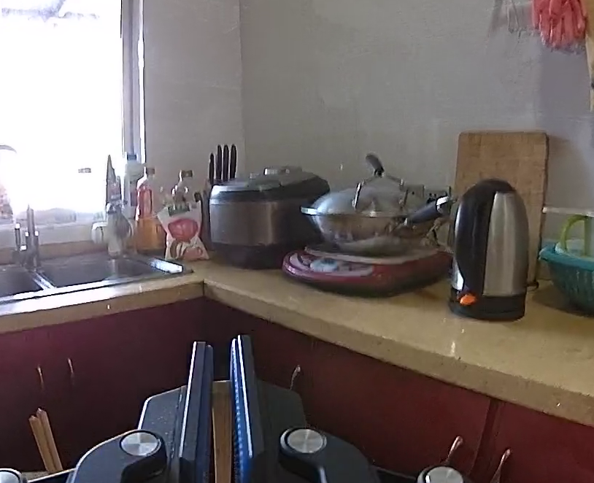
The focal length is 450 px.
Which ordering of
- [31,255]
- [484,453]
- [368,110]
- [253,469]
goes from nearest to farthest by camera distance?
[253,469] → [484,453] → [31,255] → [368,110]

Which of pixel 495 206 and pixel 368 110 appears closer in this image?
pixel 495 206

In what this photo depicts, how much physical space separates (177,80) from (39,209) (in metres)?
0.71

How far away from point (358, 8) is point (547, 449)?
1.32 m

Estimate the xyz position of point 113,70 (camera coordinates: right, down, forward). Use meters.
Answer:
(-0.683, -0.666, 1.524)

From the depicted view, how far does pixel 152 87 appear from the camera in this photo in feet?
5.01

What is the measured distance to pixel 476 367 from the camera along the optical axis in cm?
55.5

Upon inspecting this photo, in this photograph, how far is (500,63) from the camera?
3.324ft

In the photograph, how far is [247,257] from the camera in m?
1.15

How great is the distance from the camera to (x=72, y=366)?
0.83 m

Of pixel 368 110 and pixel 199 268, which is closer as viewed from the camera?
pixel 199 268

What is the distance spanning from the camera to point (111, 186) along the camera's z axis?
1.38m

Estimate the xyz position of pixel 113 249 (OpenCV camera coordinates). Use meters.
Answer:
(-0.584, 0.027, 1.346)

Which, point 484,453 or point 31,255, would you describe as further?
point 31,255

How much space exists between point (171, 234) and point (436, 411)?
3.032 feet

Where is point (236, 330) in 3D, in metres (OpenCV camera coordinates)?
(-0.132, 0.198, 0.978)

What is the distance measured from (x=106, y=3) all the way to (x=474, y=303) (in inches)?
64.97

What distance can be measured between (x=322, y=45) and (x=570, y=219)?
3.369 ft

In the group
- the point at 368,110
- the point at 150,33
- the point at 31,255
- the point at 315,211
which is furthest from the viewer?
the point at 150,33

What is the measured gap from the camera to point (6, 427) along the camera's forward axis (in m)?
0.72

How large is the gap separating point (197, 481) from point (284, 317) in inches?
30.54

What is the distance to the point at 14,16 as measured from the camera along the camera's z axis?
122.2cm

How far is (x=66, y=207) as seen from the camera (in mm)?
1413
